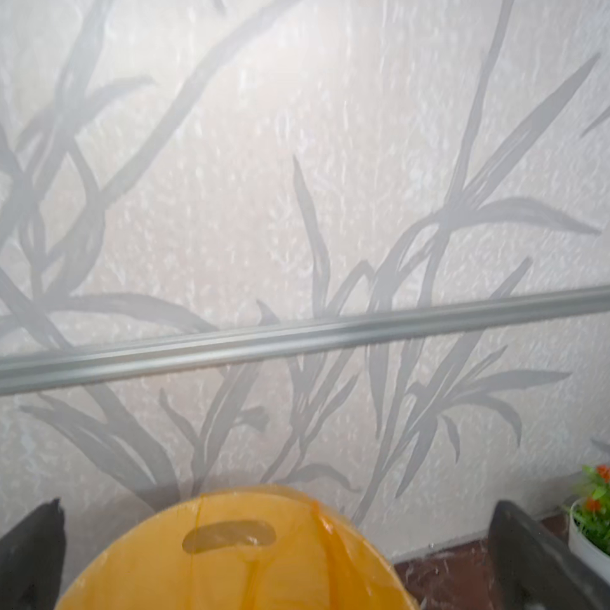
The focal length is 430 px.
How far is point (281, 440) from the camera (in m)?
0.61
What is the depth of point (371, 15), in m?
0.50
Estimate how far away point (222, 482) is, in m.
0.60
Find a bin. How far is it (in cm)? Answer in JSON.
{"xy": [245, 578], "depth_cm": 42.1}
